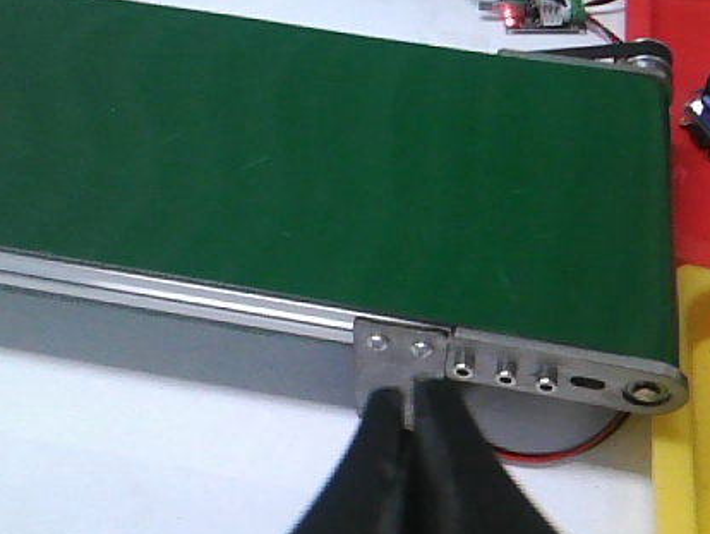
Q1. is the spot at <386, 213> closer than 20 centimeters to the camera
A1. No.

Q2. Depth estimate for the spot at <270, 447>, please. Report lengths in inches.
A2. 13.3 inches.

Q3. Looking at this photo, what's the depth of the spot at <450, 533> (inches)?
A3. 3.1 inches.

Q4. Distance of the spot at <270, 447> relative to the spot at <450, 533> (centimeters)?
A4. 26.6 centimeters.

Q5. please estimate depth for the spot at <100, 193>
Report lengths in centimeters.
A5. 32.3 centimeters.

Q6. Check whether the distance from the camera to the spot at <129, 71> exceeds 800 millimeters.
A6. No.

